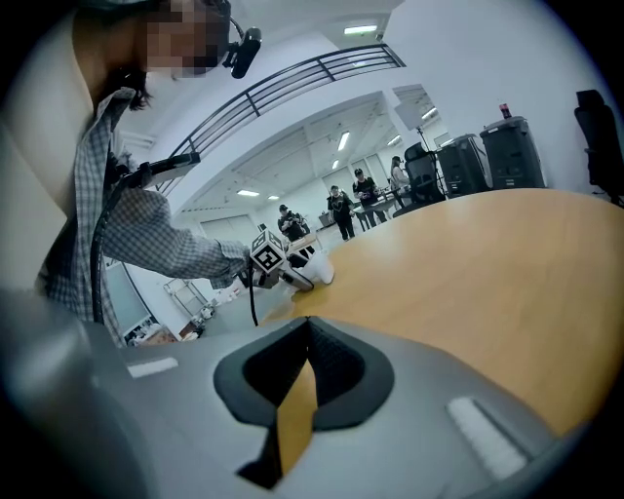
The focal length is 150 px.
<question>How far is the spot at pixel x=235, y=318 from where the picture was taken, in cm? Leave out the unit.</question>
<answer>230</answer>
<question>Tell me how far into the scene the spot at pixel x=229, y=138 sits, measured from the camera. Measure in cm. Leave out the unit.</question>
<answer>213</answer>
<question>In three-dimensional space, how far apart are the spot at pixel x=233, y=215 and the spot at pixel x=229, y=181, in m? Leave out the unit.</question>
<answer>2.22</answer>
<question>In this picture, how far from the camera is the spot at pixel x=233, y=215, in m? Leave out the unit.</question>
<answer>5.09</answer>
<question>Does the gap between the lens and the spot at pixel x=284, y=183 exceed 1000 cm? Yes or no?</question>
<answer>no</answer>
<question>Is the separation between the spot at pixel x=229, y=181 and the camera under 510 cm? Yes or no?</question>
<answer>yes</answer>
